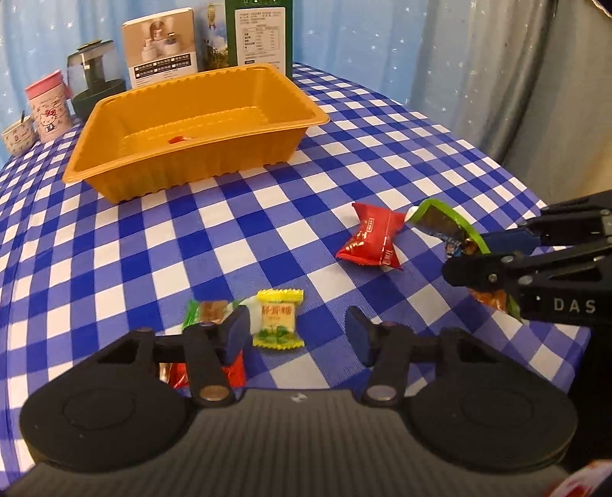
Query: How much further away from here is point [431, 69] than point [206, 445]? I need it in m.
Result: 0.756 m
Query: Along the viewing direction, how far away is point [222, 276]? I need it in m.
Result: 0.208 m
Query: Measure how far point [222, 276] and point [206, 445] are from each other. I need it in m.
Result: 0.171 m
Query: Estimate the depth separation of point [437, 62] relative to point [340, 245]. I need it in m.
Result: 0.535 m
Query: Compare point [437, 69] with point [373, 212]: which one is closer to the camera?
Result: point [373, 212]
